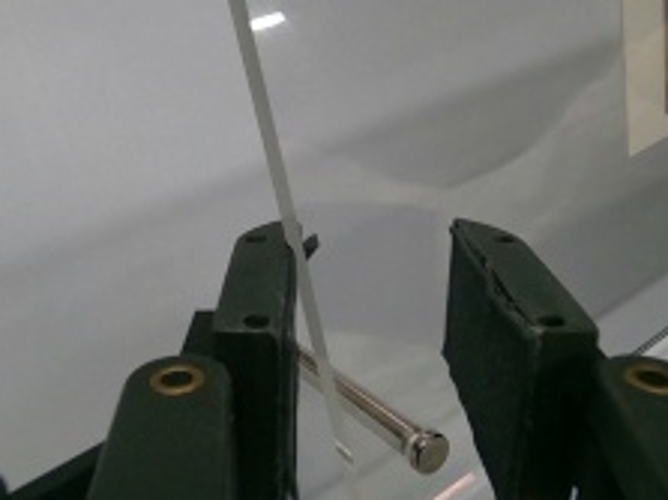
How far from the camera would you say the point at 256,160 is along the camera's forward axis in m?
0.204

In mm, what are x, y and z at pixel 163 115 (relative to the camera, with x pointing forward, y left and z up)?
(208, 56, 44)

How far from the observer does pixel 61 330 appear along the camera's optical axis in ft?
0.521

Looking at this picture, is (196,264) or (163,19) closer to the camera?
(196,264)

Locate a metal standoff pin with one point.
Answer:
(375, 420)

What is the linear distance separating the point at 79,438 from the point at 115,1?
0.551 feet

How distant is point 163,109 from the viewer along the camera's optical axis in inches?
8.27

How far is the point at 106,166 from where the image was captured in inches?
7.55

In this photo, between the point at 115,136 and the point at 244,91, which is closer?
the point at 115,136

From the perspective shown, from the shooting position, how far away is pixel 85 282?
16.8 cm

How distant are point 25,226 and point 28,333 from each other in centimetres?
3.4

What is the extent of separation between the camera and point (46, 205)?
180 millimetres

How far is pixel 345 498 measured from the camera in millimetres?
138

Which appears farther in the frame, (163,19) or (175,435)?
(163,19)

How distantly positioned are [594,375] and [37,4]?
233mm

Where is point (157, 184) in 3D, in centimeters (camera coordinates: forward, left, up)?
(19.1, 5.3, 2.0)

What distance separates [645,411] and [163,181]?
0.155m

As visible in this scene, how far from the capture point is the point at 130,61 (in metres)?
0.221
